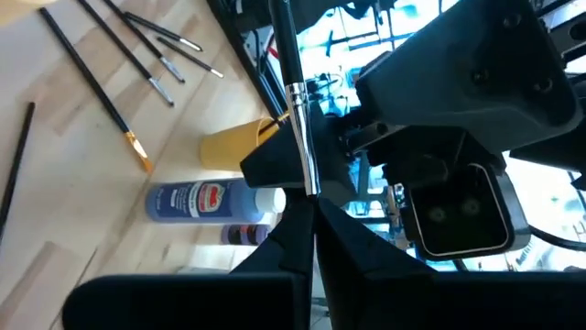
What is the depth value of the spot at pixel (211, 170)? Looks like 464 mm.
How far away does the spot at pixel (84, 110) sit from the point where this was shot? About 290 mm.
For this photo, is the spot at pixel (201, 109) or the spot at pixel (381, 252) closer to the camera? The spot at pixel (381, 252).
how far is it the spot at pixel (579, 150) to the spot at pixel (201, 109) That's roughly 421 mm.
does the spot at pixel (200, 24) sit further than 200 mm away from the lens yes
